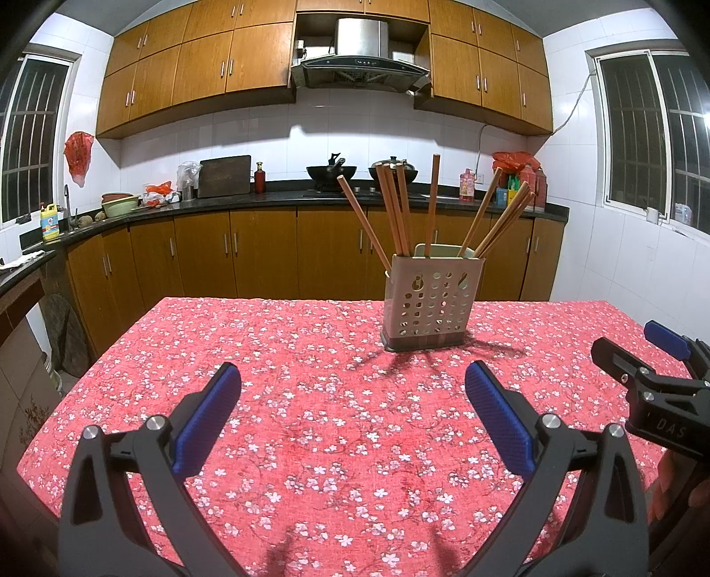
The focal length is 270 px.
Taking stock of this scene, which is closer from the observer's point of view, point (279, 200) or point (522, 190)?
point (522, 190)

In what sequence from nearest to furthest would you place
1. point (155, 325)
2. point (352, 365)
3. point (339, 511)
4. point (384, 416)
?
point (339, 511) < point (384, 416) < point (352, 365) < point (155, 325)

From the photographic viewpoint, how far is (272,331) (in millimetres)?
422

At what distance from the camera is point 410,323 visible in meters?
0.375

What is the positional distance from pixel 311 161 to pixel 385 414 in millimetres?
1900

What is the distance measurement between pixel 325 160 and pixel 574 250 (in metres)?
1.976

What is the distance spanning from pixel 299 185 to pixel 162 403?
1842mm

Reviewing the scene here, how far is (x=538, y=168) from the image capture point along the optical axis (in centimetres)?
168.9

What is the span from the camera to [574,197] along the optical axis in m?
1.447

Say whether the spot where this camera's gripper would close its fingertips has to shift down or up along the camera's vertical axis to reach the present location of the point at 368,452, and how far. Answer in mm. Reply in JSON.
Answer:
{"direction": "down", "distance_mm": 120}

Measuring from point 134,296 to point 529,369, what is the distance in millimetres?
2005

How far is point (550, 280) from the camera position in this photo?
175.7 cm

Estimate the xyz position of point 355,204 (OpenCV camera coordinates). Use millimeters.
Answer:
(1, -92, 286)

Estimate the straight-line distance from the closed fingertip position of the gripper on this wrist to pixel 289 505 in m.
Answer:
0.156

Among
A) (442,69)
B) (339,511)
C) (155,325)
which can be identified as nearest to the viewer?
(339,511)

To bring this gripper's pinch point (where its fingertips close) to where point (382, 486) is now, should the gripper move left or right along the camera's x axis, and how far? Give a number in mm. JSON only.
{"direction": "right", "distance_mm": 25}

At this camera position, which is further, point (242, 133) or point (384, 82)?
point (242, 133)

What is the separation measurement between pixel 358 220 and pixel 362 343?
114.3 cm

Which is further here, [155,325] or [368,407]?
[155,325]

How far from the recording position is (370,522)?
157mm

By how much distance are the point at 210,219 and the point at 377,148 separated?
1.270 metres

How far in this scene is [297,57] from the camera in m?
1.391

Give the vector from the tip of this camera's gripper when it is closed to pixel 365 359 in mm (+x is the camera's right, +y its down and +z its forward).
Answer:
(17, 62, 239)

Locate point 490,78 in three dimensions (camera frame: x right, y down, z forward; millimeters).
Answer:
(979, -1515, 1328)

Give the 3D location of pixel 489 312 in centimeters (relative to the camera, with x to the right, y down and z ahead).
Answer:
(27.8, 4.7, 51.1)

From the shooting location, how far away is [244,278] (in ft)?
4.924

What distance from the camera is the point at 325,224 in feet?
4.728
